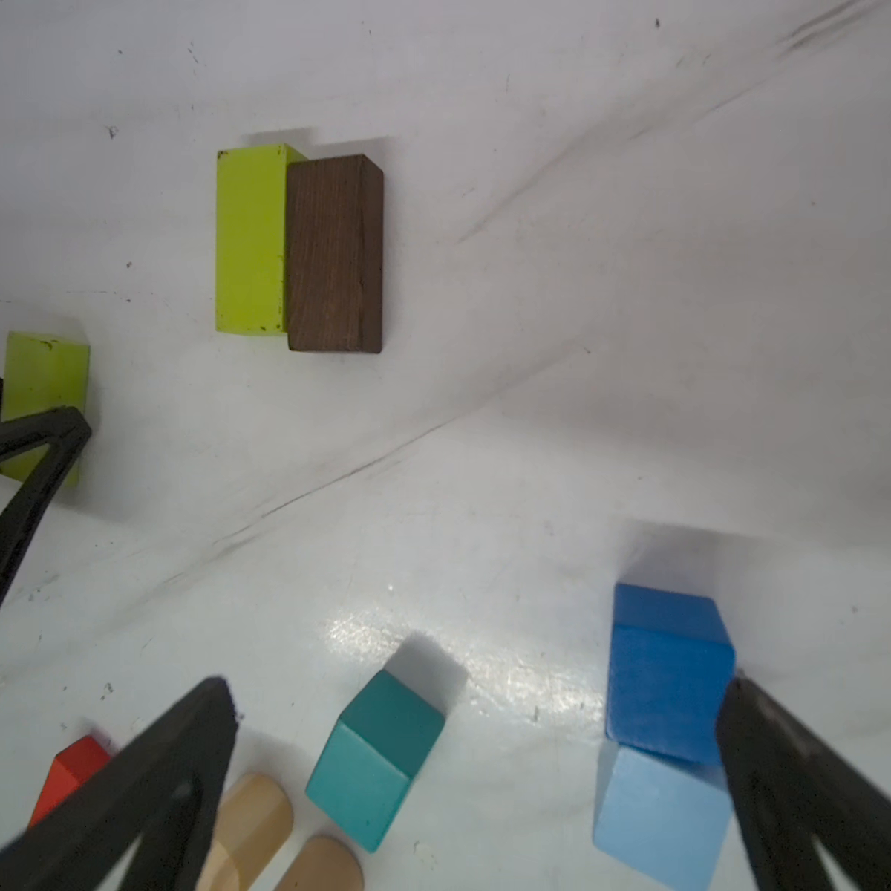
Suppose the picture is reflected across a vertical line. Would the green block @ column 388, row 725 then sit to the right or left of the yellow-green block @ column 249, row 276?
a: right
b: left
b
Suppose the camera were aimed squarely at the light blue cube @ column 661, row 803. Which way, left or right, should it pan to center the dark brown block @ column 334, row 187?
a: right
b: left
b
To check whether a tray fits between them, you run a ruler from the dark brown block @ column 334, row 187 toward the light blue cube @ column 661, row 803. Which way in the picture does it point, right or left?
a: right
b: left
a
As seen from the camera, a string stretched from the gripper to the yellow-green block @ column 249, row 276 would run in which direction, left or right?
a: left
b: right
a
